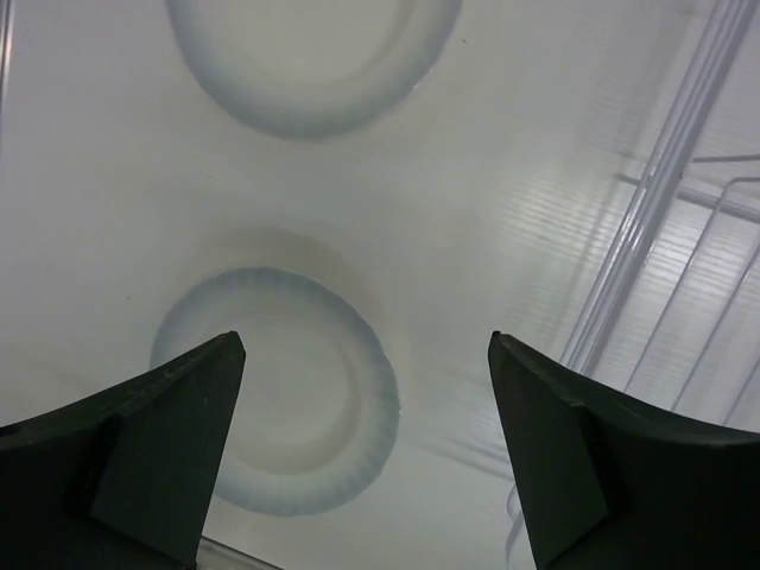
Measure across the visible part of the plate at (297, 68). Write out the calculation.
Real span: about 16.6 cm
Edge pixels: (190, 68), (429, 68)
Span in the image = 429 - 190 = 239 px
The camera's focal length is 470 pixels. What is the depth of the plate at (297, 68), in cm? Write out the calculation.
Depth = focal length * real span / span in the image = 470 * 16.6 / 239 = 32.6 cm
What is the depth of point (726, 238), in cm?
28.2
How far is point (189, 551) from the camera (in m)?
0.111
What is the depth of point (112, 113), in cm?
33.8
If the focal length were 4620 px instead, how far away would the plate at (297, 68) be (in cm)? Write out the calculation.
Depth = focal length * real span / span in the image = 4620 * 16.6 / 239 = 320.9 cm
